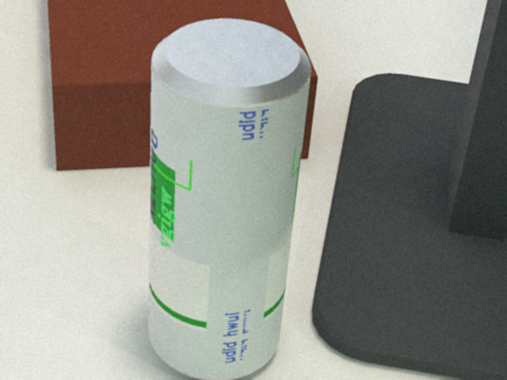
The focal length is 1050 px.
(1) Distance of the can @ (223, 193) from the lens? Give it in centimetres. Just the number.
Solution: 35.1
(2) Which is the far one, the spot at pixel (439, 127) or the spot at pixel (215, 131)?
Solution: spot at pixel (439, 127)
(3) Give the depth of the spot at pixel (296, 260) relative to the camera. Give it in centimetres. Just the number.
Solution: 47.1
(4) How far does the spot at pixel (71, 356) sit from the can @ (223, 193)? Give it in centimetres. Just the number.
Solution: 11.1
(5) The spot at pixel (245, 270) is how far from the camera? Give it in centimetres. Just the number.
Solution: 37.4
(6) From the camera, how far is the spot at pixel (71, 356)? Give it in centimetres. Just the number.
Solution: 41.6
(7) Could you figure out which of the spot at pixel (388, 165) and the spot at pixel (249, 247) is farther away?
Solution: spot at pixel (388, 165)
